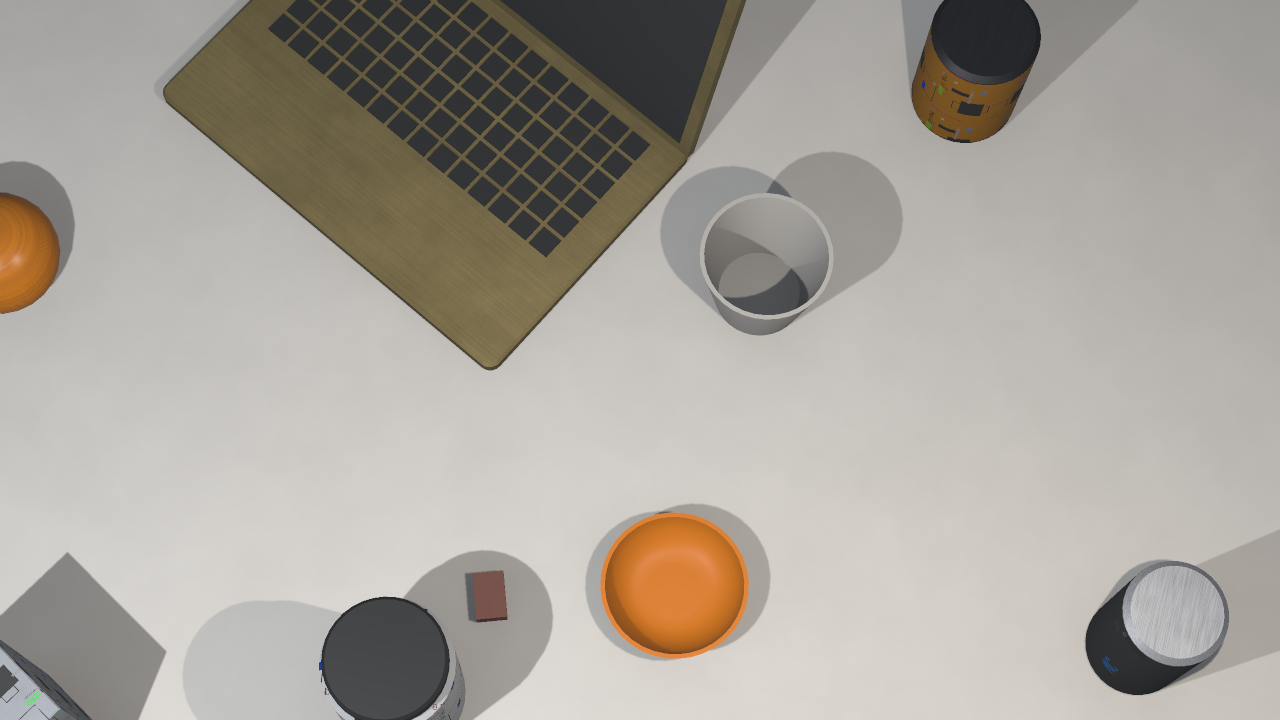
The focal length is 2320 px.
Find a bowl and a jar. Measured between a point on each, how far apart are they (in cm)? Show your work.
Bowl: at (674, 585), depth ~ 154.9 cm
Jar: at (391, 664), depth ~ 139.7 cm
Difference across the image ~ 17.6 cm
Depth difference = 154.9 - 139.7 = 15.2 cm
Total distance = sqrt(difference across the image**2 + depth difference**2) = sqrt(17.6**2 + 15.2**2) = 23.3 cm
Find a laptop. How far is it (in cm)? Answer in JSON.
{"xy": [463, 135], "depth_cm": 163.2}
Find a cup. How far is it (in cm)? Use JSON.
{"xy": [765, 261], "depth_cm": 161.8}
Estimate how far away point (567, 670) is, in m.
1.535
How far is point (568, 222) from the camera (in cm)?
161.4
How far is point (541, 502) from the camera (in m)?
1.568
